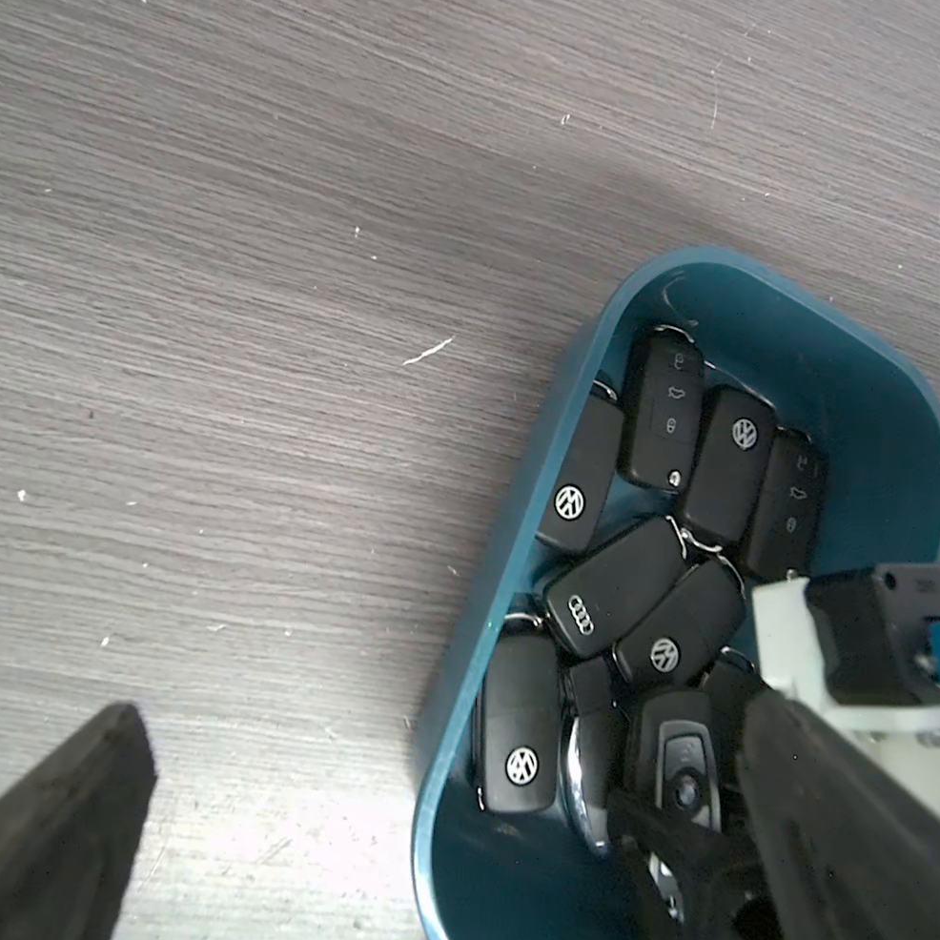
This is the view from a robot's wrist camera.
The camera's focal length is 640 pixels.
To bring the badged car key at (516, 712) horizontally closer to the black car key at (668, 362), is moving it rightward in the image the wrong way?
Answer:
no
After turning the picture upside down, would the black car key at (668, 362) end up nearer the top edge than the badged car key at (516, 712)?
Answer:
no
If you number the objects in this photo along a horizontal line so that the black car key at (668, 362) gets a smaller number than the badged car key at (516, 712), do you start counting from the right or left?
Answer:
right
Suppose the image is mirrored top-to-bottom; is the badged car key at (516, 712) then positioned lower in it than the black car key at (668, 362)?
Answer:
no
